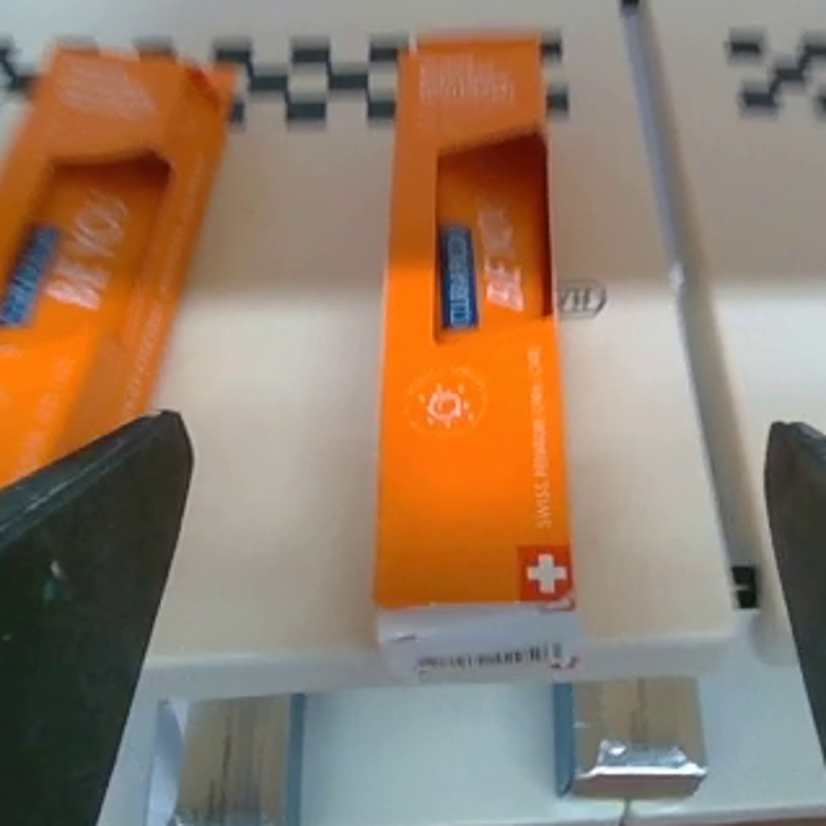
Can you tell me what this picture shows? Two orange boxes with cut-out windows lie on an off-white surface between dark gripper fingers, with two silvery and blue items partly visible below.
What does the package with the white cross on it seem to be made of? Thin cardboard
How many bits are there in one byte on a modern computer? Eight bits
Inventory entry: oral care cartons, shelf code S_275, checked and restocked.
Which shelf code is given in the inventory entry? S_275
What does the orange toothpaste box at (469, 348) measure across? 3.6 cm
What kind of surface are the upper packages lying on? A smooth, off-white surface
